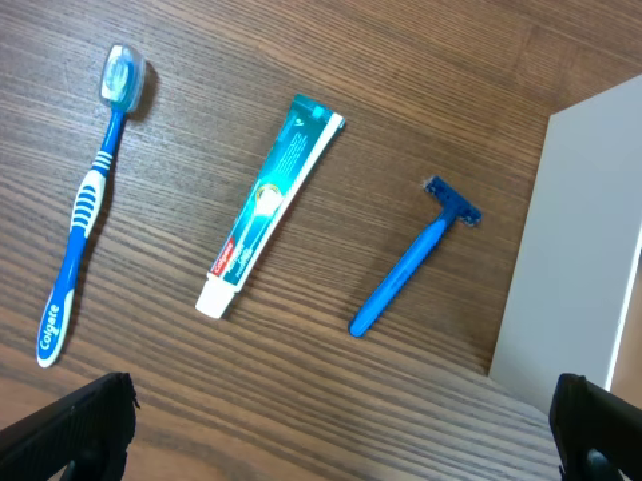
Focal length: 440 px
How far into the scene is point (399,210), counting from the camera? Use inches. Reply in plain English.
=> 10.9 inches, roughly.
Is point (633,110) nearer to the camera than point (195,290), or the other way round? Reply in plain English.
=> That's point (633,110).
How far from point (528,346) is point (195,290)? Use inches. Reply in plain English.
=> Looks like 7.9 inches.
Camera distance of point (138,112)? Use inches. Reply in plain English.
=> 10.4 inches, roughly.
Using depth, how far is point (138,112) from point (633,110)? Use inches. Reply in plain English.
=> approx 10.7 inches
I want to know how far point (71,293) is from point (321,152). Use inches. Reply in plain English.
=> About 6.6 inches.
